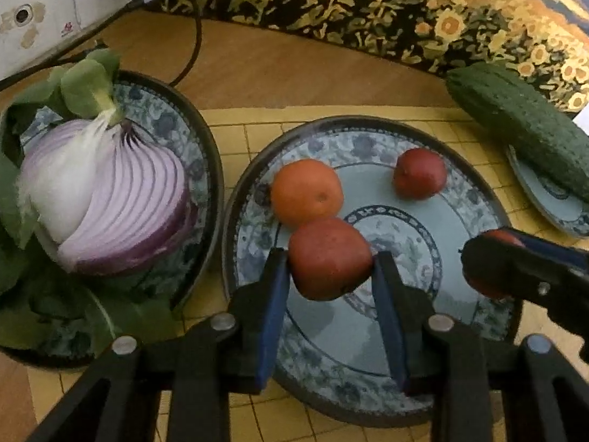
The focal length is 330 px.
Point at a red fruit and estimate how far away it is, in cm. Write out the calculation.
Position in the image: (420, 177)
Edge pixels: (393, 173), (447, 173)
Apparent span = 447 - 393 = 54 px
Real span: about 3.2 cm
Depth = focal length * real span / apparent span = 330 * 3.2 / 54 = 19.6 cm
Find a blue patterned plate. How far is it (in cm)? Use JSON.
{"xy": [579, 219], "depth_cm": 24.1}
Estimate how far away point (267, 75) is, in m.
0.241
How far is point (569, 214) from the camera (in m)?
0.241
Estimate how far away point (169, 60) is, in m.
0.223
